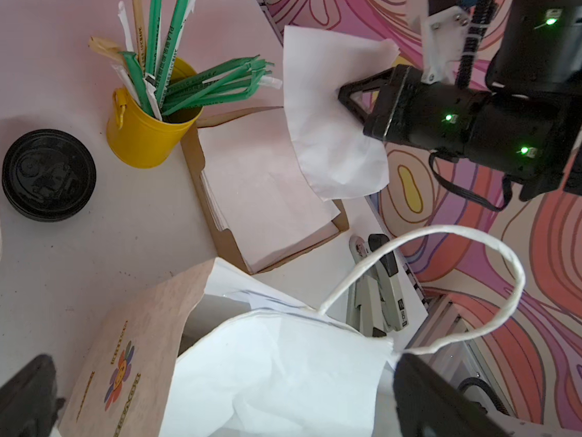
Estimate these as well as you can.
<question>What's the depth of the white napkin located at 326,142 in this frame? Reply in plain English.</question>
<answer>The picture puts the white napkin located at 326,142 at a depth of 380 mm.</answer>
<question>What's the distance from my viewpoint to the spot at pixel 421,116? Reply in plain English.</question>
<answer>The range from the camera to the spot at pixel 421,116 is 334 mm.</answer>
<question>Distance from the spot at pixel 131,373 to the white napkin located at 326,142? Reply in plain English.</question>
<answer>Going straight from the white napkin located at 326,142 to the spot at pixel 131,373 covers 273 mm.</answer>
<question>What's the distance from my viewpoint to the spot at pixel 332,94? Reply in plain English.</question>
<answer>Relative to the camera, the spot at pixel 332,94 sits at a depth of 362 mm.</answer>
<question>I need to know: is the spot at pixel 478,110 nearer the camera than the spot at pixel 116,175 is? (Y/N)</question>
<answer>Y</answer>
<question>Is the spot at pixel 131,373 less than 400 mm away from where the picture was taken? (Y/N)</question>
<answer>Y</answer>
